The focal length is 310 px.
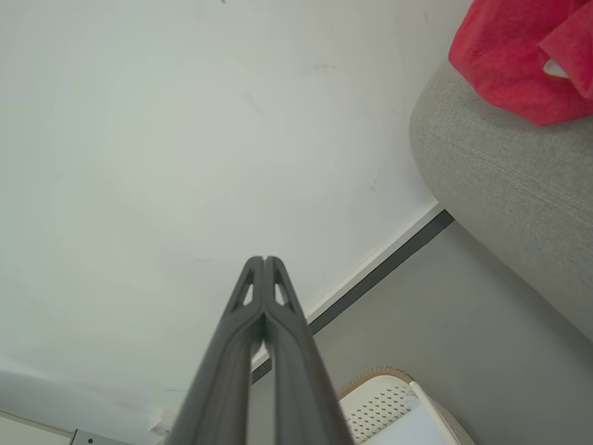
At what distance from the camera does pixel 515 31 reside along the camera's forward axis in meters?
0.221

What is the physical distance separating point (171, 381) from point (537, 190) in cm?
95.1

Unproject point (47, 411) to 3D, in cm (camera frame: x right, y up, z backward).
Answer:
(-80.3, -61.1, -83.3)

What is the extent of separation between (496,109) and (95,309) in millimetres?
822

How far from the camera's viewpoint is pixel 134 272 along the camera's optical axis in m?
0.633

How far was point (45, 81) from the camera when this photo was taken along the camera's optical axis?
442mm

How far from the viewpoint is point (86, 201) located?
0.542m

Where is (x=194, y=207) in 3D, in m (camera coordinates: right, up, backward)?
(-0.202, 0.030, -0.580)

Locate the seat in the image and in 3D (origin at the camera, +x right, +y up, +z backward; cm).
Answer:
(541, 185), at (17.5, 2.6, -22.9)

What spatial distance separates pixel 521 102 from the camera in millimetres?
230

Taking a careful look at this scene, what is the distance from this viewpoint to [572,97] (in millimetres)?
201

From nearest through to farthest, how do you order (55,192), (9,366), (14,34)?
(14,34)
(55,192)
(9,366)

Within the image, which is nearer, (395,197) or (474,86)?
(474,86)

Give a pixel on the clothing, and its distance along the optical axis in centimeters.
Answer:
(559,55), 18.5 centimeters

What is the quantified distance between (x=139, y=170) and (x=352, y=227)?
43.2cm

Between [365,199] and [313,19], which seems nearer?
[313,19]

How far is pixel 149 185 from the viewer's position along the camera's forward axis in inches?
21.52

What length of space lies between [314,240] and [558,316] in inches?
16.25

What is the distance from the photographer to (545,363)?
42.0 centimetres
